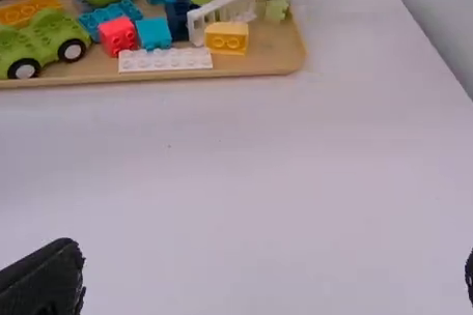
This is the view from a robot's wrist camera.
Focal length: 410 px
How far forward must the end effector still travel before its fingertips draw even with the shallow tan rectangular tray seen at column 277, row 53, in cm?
38.9 centimetres
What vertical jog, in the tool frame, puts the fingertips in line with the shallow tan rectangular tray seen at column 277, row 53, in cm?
down by 7.5 centimetres
